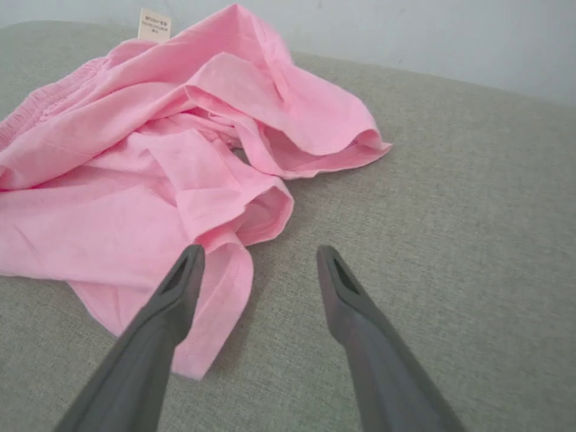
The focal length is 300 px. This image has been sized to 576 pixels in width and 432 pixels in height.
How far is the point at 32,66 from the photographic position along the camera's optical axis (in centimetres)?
31.3

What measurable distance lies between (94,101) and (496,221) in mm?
272

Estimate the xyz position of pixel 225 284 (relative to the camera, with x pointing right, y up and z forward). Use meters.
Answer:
(-0.033, -0.036, 0.153)

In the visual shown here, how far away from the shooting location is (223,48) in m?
0.233

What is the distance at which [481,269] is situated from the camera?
6.92 inches

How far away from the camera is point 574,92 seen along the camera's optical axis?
1.244 feet

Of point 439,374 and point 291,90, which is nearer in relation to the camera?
point 439,374

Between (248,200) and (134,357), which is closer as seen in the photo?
(134,357)

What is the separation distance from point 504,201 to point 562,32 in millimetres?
283

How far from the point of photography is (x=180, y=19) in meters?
0.488

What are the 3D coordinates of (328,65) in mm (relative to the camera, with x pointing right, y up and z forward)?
(41, 155, 309)

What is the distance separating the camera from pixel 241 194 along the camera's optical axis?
16.5 centimetres

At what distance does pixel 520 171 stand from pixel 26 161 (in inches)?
13.33

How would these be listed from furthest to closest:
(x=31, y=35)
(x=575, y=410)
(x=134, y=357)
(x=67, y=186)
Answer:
1. (x=31, y=35)
2. (x=67, y=186)
3. (x=575, y=410)
4. (x=134, y=357)

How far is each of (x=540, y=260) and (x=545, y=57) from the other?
1.048ft

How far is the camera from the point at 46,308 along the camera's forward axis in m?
0.163

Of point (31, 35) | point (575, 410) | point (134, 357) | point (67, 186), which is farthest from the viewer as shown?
point (31, 35)

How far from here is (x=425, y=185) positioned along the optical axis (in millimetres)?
208

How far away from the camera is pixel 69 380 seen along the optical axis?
0.146m

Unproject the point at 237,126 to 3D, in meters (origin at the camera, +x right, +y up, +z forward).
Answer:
(-0.032, 0.057, 0.186)

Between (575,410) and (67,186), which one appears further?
(67,186)

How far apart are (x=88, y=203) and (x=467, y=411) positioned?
9.39 inches

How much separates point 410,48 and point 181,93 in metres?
0.347
